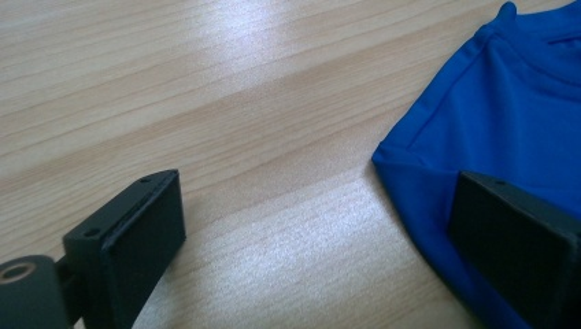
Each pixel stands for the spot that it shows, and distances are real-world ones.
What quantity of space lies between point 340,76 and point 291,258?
8.2 centimetres

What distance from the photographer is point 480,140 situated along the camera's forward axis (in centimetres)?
11.3

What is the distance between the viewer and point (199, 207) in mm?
102

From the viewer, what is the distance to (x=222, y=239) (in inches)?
3.83

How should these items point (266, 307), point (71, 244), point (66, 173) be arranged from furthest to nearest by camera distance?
point (66, 173) > point (266, 307) > point (71, 244)

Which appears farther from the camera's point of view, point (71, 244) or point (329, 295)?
point (329, 295)

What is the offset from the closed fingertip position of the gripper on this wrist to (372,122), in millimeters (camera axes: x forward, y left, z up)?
(7, -23, 24)

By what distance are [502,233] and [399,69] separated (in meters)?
0.088

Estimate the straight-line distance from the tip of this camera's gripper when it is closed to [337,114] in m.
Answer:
0.031

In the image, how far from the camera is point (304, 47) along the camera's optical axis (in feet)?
0.461

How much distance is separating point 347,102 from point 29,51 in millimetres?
149

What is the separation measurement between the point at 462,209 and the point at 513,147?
0.052 meters

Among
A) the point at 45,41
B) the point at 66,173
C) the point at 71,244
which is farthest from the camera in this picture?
the point at 45,41

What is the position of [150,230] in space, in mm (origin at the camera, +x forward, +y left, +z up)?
(69, 33, -15)

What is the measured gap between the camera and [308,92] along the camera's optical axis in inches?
5.02

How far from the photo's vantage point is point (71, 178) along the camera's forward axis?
0.352ft

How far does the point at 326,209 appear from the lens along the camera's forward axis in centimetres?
10.3

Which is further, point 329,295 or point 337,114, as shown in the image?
point 337,114

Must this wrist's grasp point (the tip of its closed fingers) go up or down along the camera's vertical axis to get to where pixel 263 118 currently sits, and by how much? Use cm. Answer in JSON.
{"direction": "up", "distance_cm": 2.6}

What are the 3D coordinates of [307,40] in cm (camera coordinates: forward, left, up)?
(14.3, -0.8, 6.0)

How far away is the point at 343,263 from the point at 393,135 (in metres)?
0.052

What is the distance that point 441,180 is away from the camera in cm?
9.1

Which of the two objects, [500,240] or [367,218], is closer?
[500,240]

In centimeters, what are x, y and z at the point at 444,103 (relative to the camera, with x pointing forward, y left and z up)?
(12.0, -6.2, 2.5)

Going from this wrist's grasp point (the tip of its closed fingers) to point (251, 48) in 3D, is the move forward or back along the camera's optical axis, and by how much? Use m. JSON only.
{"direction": "forward", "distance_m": 0.026}

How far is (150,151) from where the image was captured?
113 millimetres

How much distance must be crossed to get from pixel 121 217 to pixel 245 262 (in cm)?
4.4
